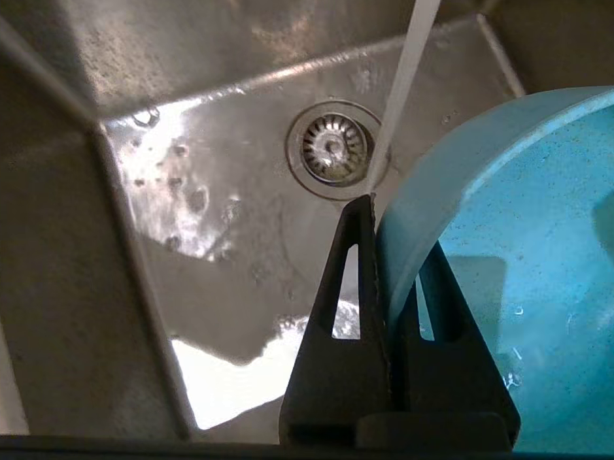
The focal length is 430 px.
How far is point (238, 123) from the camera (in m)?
0.455
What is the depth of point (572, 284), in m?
0.158
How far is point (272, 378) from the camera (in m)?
0.411
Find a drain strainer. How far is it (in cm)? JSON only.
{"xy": [333, 131], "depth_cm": 47.2}
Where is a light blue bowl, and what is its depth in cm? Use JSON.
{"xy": [580, 194], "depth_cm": 14.3}
